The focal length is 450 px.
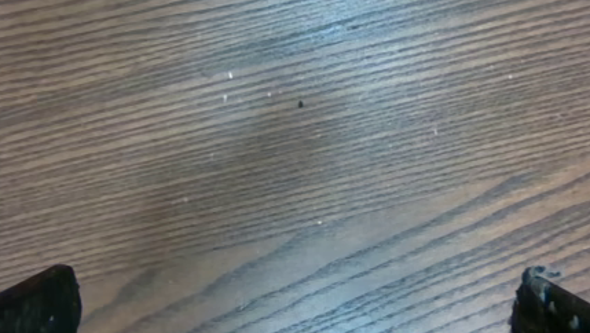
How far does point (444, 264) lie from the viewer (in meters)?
0.218

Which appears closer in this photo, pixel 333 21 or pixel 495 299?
pixel 333 21

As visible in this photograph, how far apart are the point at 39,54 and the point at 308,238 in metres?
0.151

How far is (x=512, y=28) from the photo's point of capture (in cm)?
19.9

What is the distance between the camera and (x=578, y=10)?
0.197 metres

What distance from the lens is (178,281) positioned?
8.66 inches

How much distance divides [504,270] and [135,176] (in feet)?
0.599

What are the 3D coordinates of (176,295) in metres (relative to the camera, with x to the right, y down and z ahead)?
(-0.057, 0.062, 0.221)

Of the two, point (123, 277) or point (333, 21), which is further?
point (123, 277)

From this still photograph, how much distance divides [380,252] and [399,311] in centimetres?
3.2

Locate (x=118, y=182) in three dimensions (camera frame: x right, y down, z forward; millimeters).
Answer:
(-83, 7, 212)

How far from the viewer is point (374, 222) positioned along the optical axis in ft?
0.705

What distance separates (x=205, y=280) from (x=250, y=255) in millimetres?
25

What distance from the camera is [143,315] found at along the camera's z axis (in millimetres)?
223

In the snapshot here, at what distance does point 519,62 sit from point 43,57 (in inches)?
8.62

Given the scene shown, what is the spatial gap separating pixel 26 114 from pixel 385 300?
0.191 m

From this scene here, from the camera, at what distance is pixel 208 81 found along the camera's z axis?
0.669ft

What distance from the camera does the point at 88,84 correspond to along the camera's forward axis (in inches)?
8.05

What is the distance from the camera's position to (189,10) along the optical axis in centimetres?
19.9

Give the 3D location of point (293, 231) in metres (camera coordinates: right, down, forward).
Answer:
(0.000, 0.031, 0.216)

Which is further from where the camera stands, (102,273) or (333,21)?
(102,273)
